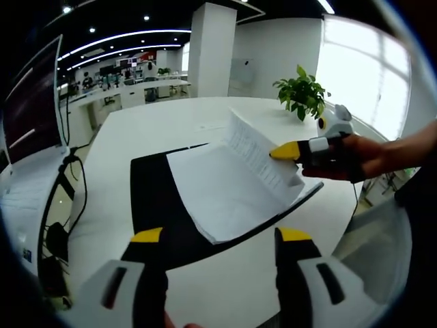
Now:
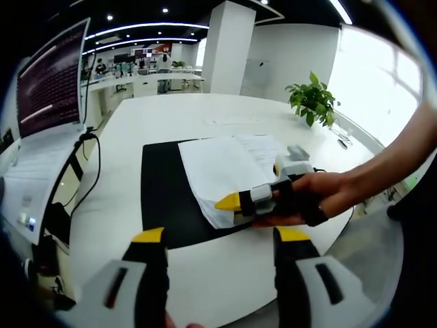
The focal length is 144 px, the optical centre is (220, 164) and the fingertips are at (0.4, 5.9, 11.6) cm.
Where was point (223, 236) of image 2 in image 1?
[222, 250]
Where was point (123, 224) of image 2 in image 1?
[117, 246]
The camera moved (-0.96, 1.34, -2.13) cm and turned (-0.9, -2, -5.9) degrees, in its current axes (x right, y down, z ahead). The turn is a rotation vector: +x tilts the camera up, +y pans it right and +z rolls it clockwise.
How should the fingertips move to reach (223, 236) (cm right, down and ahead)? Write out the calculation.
In image 1: (222, 250)
Lens distortion: too large to triangulate
Depth ≈ 23.3 cm
Right of the camera ≈ 0.6 cm
Down from the camera ≈ 12.7 cm
From the fingertips = (right, down, depth) − fingertips = (0.6, 12.7, 23.3) − (0.4, 5.9, 11.6) = (0.2, 6.8, 11.7) cm
Between the fingers? no
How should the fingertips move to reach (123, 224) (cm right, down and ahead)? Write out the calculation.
In image 1: (117, 246)
Lens distortion: too large to triangulate
Depth ≈ 20.7 cm
Right of the camera ≈ -18.2 cm
Down from the camera ≈ 11.3 cm
From the fingertips = (right, down, depth) − fingertips = (-18.2, 11.3, 20.7) − (0.4, 5.9, 11.6) = (-18.6, 5.4, 9.1) cm
Between the fingers? no
